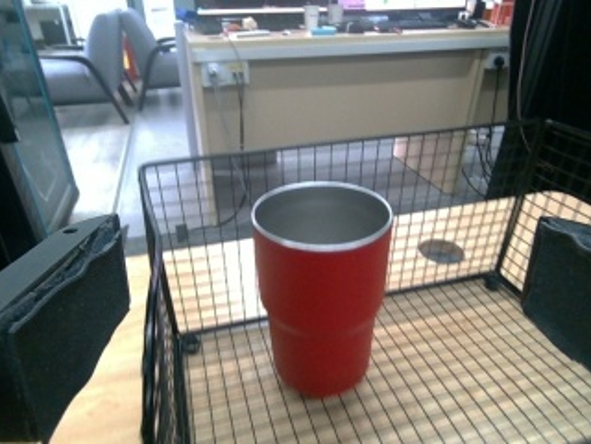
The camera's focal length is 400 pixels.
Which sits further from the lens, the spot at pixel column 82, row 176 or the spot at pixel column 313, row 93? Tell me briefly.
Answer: It would be the spot at pixel column 82, row 176.
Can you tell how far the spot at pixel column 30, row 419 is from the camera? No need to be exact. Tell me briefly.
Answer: Roughly 6 cm from the viewpoint.
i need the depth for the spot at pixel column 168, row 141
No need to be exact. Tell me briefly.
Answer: The spot at pixel column 168, row 141 sits about 258 cm away.
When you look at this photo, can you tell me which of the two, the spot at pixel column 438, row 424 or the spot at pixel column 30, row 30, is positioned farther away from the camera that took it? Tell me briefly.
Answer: The spot at pixel column 30, row 30 is further away.
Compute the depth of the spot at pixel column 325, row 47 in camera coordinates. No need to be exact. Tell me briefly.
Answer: I'd say 149 cm.
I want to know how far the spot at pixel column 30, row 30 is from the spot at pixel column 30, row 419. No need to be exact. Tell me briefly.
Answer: Estimated: 182 cm.
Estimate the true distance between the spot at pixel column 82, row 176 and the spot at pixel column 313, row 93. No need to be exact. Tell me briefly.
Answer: Approximately 136 cm.
